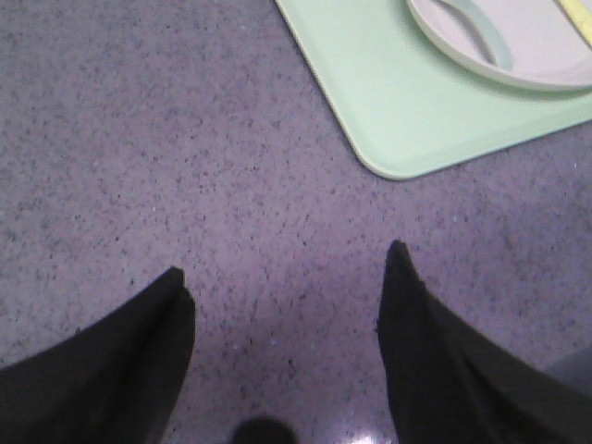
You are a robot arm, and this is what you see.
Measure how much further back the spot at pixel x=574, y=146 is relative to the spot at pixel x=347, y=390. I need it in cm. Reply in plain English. 9.5 cm.
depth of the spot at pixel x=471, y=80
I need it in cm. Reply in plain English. It's roughly 38.6 cm from the lens.
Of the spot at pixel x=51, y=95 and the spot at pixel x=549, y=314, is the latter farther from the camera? no
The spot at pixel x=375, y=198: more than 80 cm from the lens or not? no
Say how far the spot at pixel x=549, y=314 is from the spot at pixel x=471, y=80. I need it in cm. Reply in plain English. It's about 19.7 cm.
